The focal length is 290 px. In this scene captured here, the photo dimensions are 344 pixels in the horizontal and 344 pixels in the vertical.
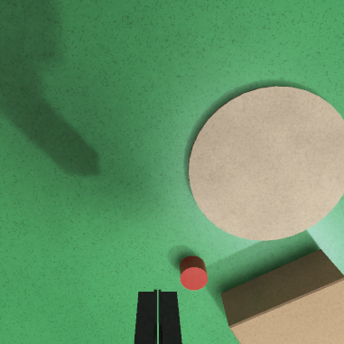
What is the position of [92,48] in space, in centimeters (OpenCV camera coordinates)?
(-4.2, -6.5, 14.6)

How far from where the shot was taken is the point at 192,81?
0.153 metres

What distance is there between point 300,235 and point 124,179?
115mm

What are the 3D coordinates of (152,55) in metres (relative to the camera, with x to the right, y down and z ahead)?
(-0.011, -0.061, 0.148)

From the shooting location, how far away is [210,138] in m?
0.159

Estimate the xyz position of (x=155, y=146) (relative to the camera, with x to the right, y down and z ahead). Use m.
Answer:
(-0.009, -0.015, 0.164)

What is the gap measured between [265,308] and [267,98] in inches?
4.67

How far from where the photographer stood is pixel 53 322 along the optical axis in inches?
8.10

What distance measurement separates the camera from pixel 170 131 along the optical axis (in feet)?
0.530

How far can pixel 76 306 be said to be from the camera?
201 mm

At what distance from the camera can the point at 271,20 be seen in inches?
5.66

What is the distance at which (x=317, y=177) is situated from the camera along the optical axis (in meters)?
0.168

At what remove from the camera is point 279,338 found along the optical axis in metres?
0.175

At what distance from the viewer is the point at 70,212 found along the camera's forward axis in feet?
0.582
